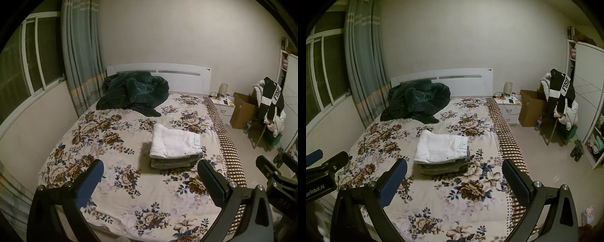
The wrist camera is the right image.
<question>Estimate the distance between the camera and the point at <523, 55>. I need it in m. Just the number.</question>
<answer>1.65</answer>
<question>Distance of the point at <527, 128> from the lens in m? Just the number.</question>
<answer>2.04</answer>
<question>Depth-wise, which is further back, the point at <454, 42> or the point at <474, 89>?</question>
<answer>point at <474, 89></answer>
